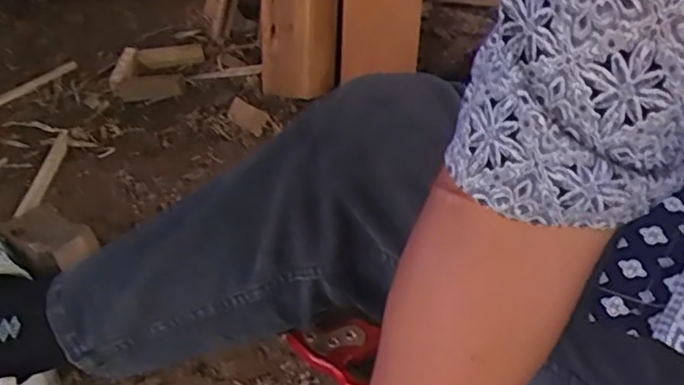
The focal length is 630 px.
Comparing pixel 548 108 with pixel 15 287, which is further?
pixel 15 287

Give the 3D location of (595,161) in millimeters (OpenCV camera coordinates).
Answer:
(97, -12, 240)

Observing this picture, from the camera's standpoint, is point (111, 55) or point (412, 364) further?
point (111, 55)

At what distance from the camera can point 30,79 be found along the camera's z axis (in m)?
1.148

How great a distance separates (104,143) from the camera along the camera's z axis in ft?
3.435

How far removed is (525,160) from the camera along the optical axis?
0.256m

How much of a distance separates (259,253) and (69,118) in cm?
77.9

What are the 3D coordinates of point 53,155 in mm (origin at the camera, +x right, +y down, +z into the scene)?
(-471, -61, 1023)

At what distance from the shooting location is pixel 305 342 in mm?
631

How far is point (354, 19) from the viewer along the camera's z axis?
40.68 inches

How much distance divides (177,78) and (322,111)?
2.449 feet

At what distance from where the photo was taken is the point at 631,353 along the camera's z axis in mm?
341

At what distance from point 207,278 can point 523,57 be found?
1.106ft

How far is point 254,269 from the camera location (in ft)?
1.612

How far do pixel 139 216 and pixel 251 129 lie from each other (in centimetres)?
22.6

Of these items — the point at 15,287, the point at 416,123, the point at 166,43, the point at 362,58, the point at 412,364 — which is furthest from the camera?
the point at 166,43

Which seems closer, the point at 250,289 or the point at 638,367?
the point at 638,367

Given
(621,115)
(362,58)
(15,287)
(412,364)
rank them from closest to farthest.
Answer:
(621,115) → (412,364) → (15,287) → (362,58)

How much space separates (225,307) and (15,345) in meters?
0.224

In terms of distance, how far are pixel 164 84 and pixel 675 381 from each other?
1018 mm

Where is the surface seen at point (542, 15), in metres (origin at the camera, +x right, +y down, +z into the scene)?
(0.077, -0.068, 0.239)

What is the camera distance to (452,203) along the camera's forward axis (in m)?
0.277

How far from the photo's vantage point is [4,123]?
1144 millimetres
